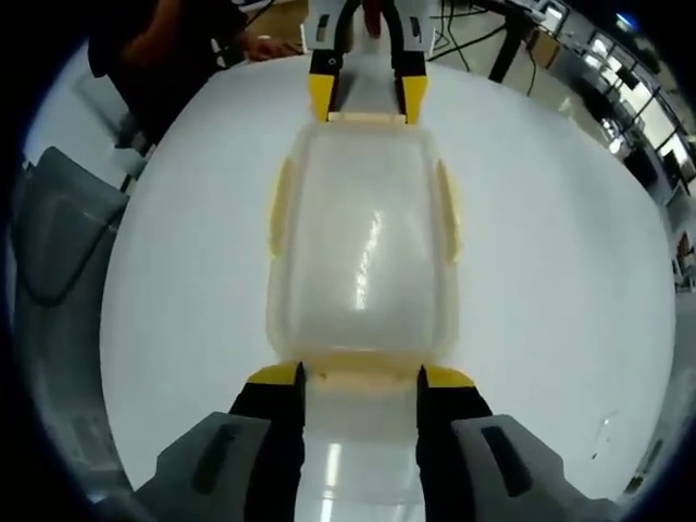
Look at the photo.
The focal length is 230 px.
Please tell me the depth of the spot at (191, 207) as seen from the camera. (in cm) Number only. 15
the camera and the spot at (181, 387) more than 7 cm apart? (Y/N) Y
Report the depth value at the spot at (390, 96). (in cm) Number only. 18
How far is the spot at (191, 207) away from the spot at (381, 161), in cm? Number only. 16
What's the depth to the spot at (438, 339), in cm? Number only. 12
